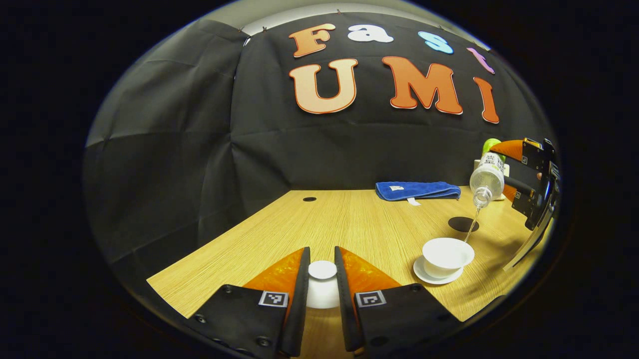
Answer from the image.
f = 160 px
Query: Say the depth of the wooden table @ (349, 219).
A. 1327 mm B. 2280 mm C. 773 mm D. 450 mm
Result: D
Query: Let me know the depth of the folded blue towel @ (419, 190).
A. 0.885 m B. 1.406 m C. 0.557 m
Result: C
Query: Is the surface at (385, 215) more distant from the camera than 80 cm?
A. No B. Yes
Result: A
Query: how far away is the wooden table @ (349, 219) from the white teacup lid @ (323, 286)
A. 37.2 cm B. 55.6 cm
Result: A
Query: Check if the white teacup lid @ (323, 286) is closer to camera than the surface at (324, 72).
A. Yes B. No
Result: A
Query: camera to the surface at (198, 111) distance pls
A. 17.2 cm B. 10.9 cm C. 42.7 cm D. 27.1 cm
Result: C
